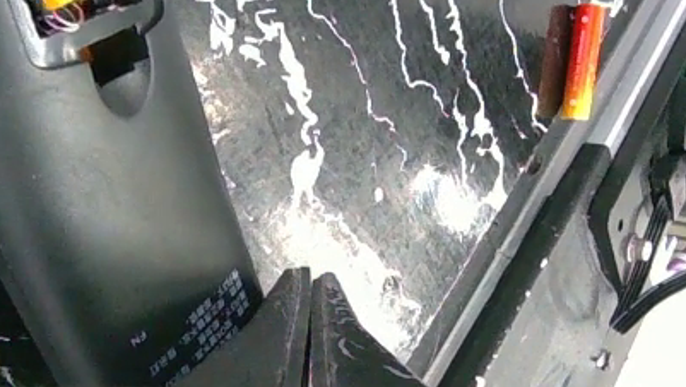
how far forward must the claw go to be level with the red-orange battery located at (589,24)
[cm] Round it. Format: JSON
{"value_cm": 13}

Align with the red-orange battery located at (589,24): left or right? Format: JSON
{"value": "right"}

